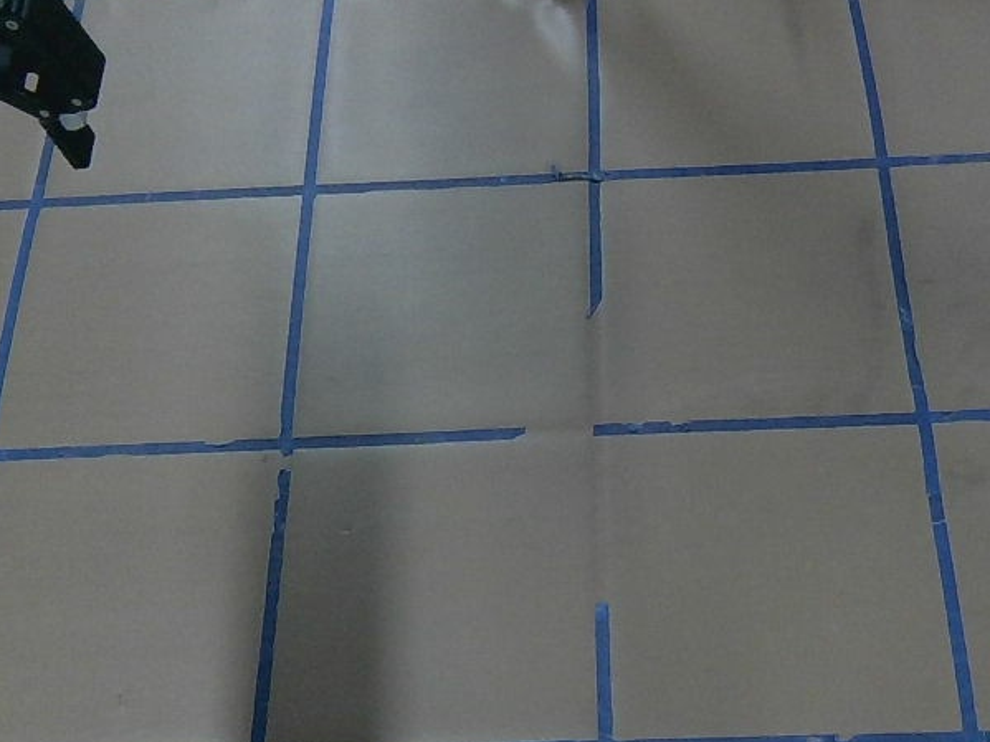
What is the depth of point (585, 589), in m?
0.831
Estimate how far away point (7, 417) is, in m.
0.913
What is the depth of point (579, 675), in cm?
80.5
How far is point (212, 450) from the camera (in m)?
0.898
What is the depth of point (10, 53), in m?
0.504
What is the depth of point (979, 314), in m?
0.906
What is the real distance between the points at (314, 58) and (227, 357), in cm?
30.9
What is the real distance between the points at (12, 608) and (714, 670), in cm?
51.5
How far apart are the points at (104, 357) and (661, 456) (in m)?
0.461
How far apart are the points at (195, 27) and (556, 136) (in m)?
0.371
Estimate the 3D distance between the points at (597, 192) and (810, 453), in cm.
29.4
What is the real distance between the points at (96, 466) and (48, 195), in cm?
27.0
